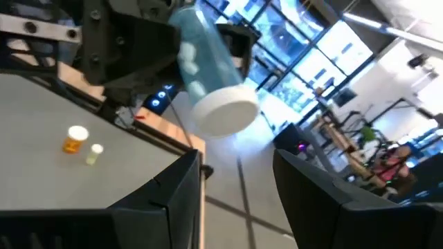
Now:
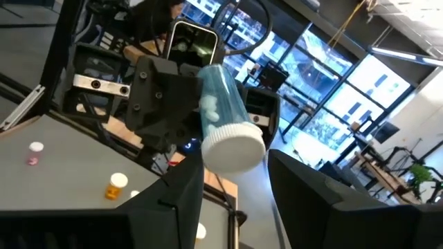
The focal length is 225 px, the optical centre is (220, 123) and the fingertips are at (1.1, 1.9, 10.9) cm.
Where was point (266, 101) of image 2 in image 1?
[237, 39]
